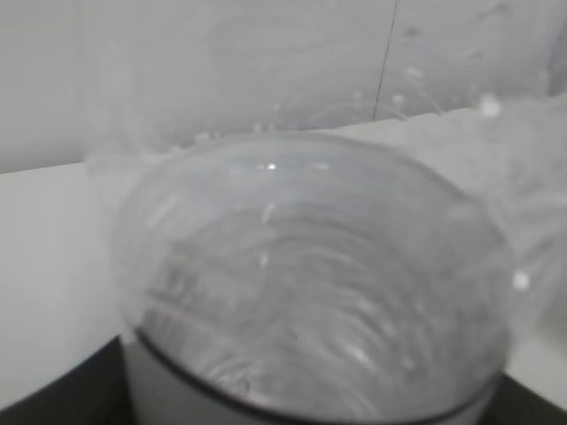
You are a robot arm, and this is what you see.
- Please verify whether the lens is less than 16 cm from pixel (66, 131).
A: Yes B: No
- B
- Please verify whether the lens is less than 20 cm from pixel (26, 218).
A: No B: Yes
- A
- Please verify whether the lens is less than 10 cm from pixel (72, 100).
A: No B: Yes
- A
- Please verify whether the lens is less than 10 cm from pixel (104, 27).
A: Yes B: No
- B
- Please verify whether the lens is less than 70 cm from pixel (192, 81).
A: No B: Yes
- B
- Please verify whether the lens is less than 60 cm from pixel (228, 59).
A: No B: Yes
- B
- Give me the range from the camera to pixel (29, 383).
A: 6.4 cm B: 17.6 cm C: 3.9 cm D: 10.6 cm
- B
